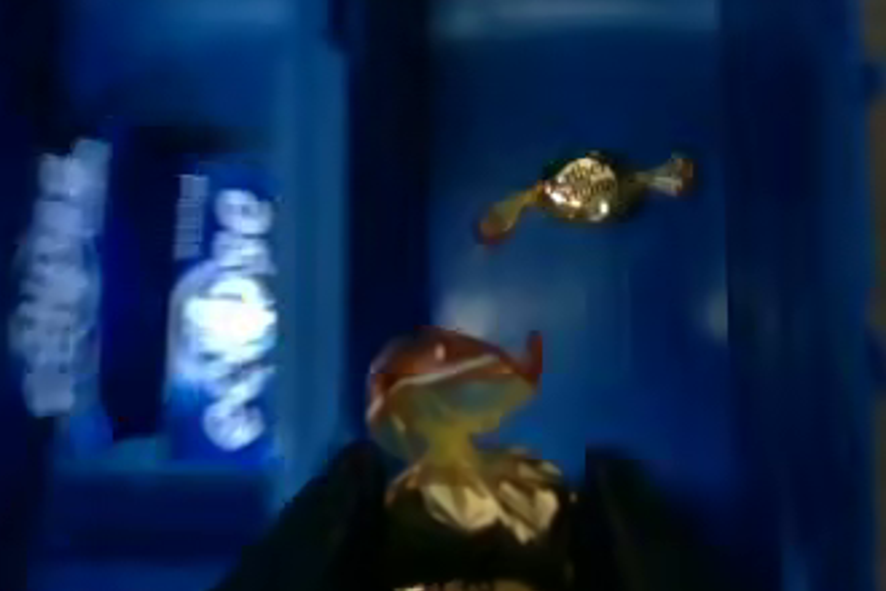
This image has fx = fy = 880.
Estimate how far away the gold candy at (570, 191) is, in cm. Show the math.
Actual size: about 6.4 cm
Opposite edges: (489, 207), (693, 169)
Size in the image = sqrt((693 - 489)^2 + (207 - 169)^2) = 208 px
Distance = focal length * actual size / size in the image = 880 * 6.4 / 208 = 27.1 cm
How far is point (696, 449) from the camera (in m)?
0.265
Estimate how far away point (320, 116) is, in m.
0.220
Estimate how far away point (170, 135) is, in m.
0.280
